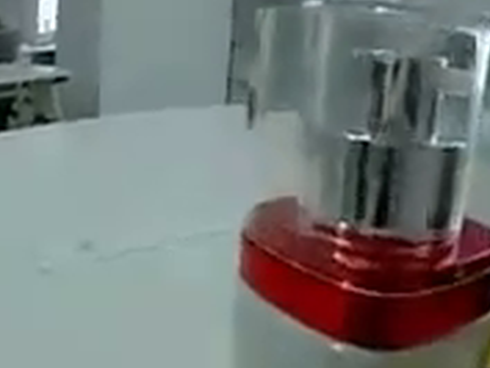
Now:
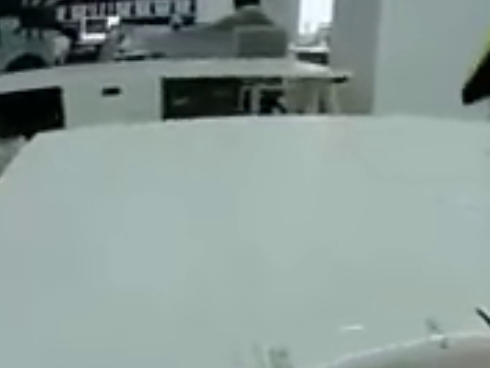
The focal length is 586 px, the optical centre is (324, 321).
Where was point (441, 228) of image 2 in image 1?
[62, 314]
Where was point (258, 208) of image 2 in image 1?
out of view
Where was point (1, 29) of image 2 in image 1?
out of view
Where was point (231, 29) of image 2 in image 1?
out of view
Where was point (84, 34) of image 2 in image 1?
out of view
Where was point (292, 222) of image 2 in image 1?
out of view
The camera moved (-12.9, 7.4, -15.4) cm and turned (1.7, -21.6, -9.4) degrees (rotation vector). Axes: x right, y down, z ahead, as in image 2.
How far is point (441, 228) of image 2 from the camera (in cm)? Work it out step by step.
Match in image 1: (62, 314)
Lens distortion: too large to triangulate
Estimated depth ~ 51.2 cm
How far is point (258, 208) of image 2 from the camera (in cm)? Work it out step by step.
Match in image 1: out of view, so can't triangulate
Estimated depth ~ 52.9 cm
